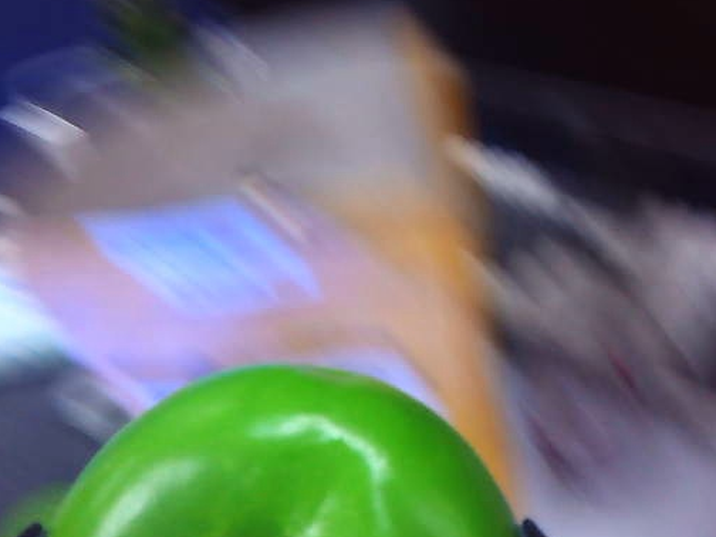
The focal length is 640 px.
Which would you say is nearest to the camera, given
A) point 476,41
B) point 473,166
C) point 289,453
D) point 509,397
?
point 289,453

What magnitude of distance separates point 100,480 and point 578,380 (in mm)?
382

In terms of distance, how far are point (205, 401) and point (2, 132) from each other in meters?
0.69

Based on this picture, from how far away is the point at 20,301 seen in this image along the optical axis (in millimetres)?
518

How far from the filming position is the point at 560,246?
491 mm

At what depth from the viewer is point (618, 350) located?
429 millimetres

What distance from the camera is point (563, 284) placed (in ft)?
1.55

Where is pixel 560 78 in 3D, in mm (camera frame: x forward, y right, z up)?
(384, 118, 111)

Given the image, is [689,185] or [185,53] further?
[185,53]

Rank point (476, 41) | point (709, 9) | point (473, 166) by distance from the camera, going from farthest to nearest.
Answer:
point (473, 166) → point (476, 41) → point (709, 9)

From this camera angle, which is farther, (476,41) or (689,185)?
(689,185)

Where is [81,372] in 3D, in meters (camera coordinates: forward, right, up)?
(0.508, -0.219, -0.083)

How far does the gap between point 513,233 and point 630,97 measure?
0.535ft

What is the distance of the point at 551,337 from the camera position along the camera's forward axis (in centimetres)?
45.3

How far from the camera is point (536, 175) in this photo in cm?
54.0

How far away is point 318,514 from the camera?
0.307 feet

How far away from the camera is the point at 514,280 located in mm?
484

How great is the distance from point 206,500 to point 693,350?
39.9 cm

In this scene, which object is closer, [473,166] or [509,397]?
[509,397]

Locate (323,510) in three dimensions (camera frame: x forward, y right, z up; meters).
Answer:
(0.094, -0.005, -0.035)

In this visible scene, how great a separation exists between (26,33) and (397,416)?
27.81 inches

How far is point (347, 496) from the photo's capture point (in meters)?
0.09

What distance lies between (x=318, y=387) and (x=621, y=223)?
43.6 cm
